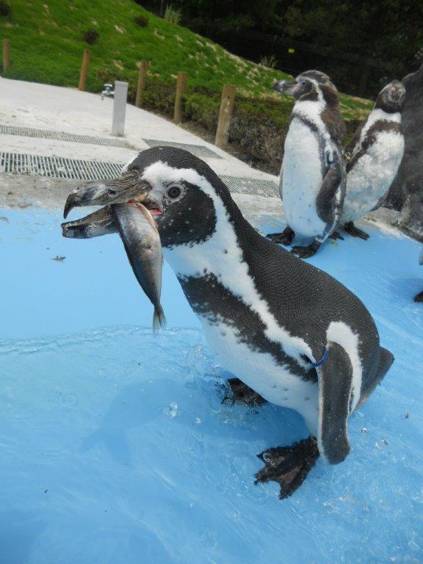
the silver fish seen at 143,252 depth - 727 mm.
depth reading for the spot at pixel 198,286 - 879 mm.
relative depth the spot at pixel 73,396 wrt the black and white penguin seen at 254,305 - 143 mm.
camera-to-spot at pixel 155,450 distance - 963 mm.
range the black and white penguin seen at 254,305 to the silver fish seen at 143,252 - 213 mm.
